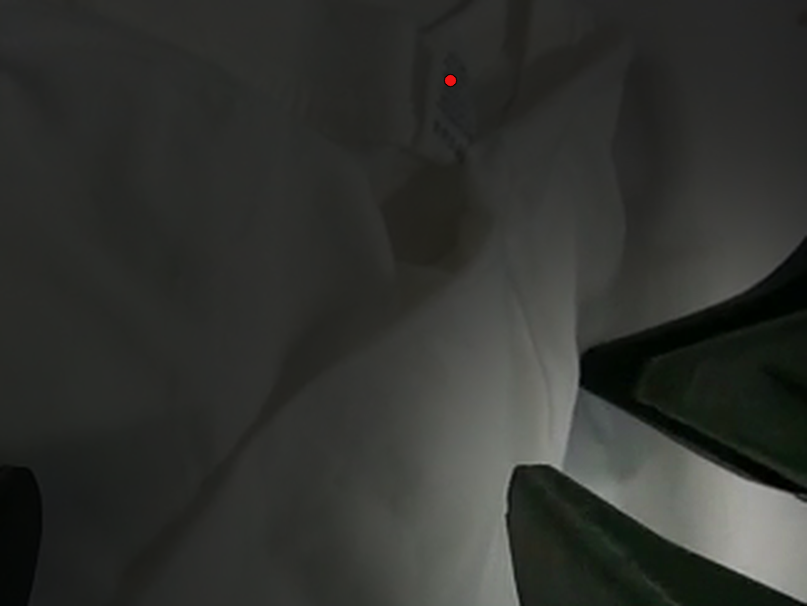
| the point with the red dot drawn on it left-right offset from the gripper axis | 4.1 cm right |
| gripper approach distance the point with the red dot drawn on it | 12.7 cm |
